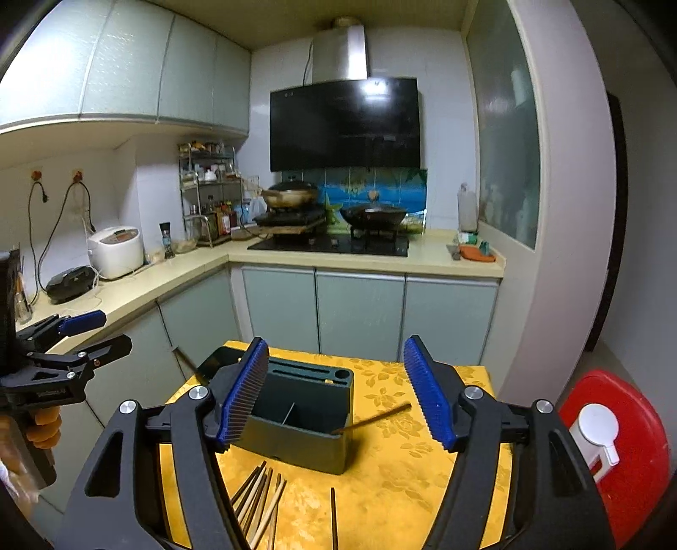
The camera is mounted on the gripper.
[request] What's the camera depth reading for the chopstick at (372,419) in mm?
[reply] 227
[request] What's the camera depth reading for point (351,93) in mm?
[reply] 1139
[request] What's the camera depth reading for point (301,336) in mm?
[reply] 1204
